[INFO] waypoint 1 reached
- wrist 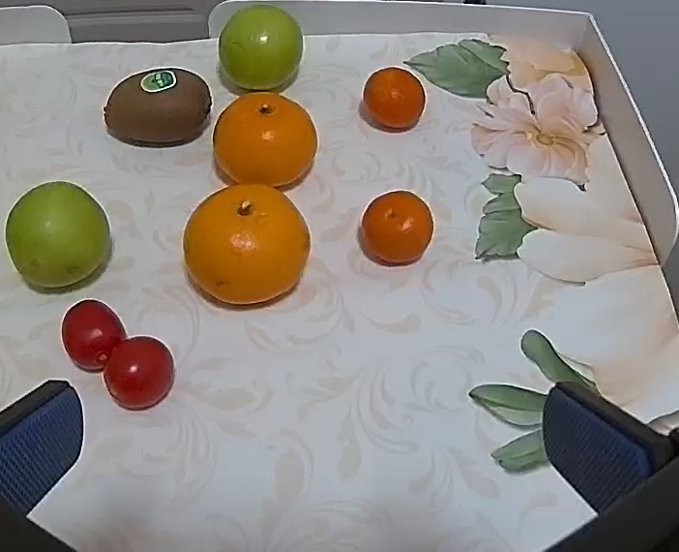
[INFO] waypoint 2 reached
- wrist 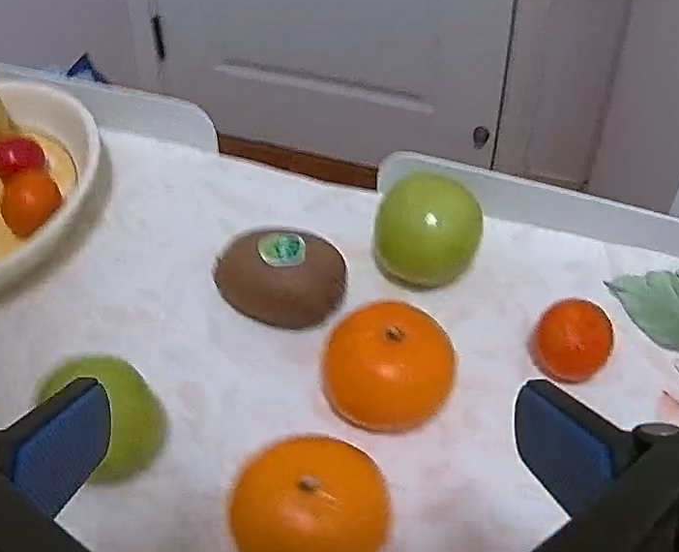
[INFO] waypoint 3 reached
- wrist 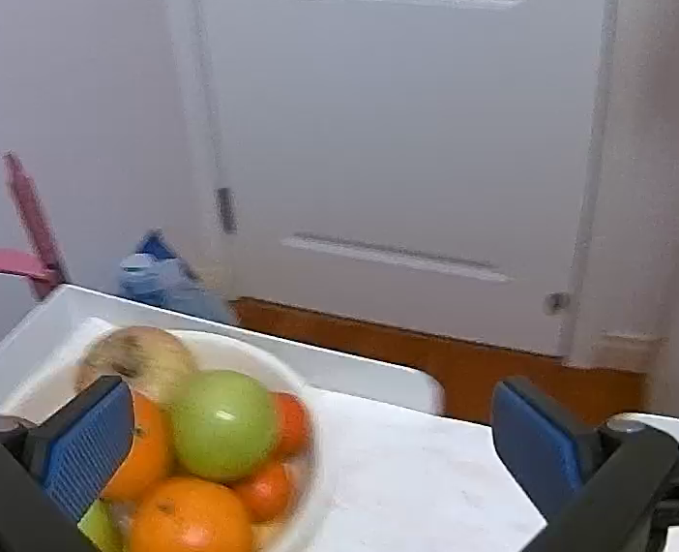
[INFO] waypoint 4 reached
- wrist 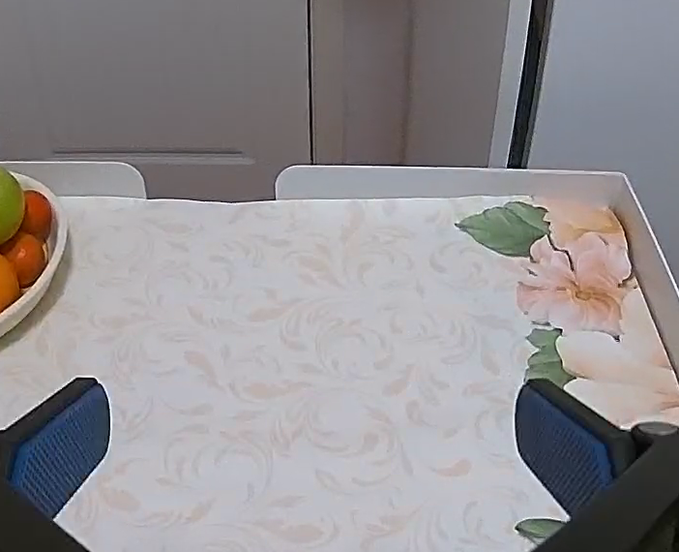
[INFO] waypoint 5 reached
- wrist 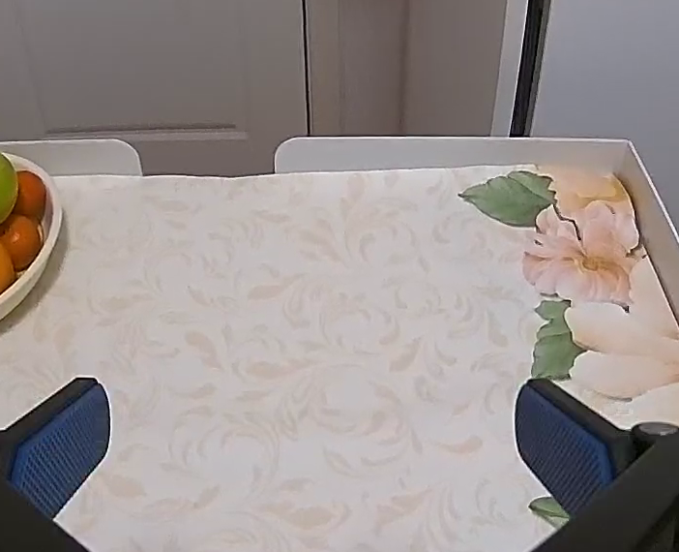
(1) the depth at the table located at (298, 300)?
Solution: 46.2 cm
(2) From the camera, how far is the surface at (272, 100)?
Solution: 149.7 cm
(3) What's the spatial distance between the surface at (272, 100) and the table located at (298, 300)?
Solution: 111.1 cm
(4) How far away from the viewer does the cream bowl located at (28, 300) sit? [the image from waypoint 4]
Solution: 43.6 cm
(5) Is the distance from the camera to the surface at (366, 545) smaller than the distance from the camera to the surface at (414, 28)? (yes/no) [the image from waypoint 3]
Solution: yes
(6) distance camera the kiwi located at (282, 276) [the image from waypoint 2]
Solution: 33.8 cm
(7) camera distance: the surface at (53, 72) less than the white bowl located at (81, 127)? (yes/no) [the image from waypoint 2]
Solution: no
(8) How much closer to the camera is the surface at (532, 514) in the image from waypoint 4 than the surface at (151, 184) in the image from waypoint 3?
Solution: 102.9 cm
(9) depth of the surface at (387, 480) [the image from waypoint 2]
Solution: 30.3 cm
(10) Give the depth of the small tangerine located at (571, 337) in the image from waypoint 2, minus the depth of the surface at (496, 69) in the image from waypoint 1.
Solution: -16.1 cm
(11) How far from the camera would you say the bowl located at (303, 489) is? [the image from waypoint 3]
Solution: 37.4 cm
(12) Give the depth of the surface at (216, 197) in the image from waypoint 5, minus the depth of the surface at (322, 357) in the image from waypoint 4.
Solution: 7.8 cm
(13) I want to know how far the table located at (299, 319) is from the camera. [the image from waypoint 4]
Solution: 47.4 cm
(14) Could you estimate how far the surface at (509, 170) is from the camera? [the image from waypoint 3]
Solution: 129.0 cm
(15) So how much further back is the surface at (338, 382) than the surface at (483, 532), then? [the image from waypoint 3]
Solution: 7.7 cm
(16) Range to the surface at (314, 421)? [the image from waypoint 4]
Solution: 41.6 cm
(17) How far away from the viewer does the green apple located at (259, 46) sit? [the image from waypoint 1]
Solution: 43.3 cm
